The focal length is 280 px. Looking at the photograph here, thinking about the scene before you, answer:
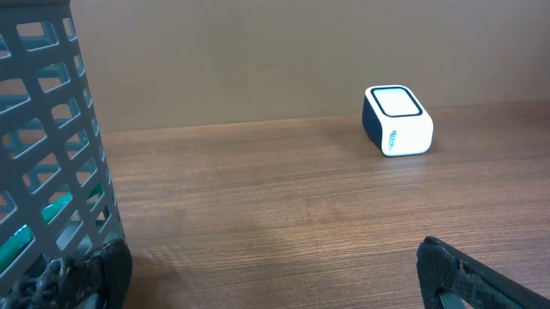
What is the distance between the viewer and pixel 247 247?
318mm

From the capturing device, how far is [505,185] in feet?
1.29

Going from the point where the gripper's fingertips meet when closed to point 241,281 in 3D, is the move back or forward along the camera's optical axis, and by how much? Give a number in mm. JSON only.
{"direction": "forward", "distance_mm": 186}

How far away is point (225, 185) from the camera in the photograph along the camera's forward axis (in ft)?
1.39

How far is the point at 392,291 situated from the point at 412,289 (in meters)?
0.02

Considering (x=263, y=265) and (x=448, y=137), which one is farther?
(x=448, y=137)

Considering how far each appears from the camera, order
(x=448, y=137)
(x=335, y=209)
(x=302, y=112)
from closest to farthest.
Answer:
(x=335, y=209) < (x=448, y=137) < (x=302, y=112)

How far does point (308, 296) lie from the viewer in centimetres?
26.5

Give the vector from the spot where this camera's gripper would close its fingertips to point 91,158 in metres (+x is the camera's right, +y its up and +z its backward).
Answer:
(-0.155, 0.031, -0.139)

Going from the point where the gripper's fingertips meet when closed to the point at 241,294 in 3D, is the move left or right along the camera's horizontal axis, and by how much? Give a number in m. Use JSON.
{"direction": "left", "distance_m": 0.032}

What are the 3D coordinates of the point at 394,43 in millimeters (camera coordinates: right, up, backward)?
(244, 229, -567)

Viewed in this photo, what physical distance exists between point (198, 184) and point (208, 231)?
0.342 ft

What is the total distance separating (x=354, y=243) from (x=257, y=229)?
0.379 ft

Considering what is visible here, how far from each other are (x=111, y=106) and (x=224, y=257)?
448 mm

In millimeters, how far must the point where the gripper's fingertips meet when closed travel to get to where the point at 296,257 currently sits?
224

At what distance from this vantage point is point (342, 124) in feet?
1.93

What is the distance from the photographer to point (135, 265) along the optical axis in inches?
11.90

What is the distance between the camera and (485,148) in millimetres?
482

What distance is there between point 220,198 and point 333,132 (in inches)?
10.75

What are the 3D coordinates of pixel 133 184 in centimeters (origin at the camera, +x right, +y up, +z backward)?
(-22.2, -4.5, -43.4)

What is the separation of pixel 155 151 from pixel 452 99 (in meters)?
0.66

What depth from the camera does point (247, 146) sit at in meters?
0.52

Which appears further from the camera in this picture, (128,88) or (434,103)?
(434,103)

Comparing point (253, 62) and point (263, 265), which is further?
point (253, 62)

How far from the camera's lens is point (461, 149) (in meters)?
0.48

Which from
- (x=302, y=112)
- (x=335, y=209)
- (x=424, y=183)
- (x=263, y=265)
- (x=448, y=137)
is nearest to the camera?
(x=263, y=265)

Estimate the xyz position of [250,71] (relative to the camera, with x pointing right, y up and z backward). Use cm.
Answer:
(-5.2, 17.0, -56.9)
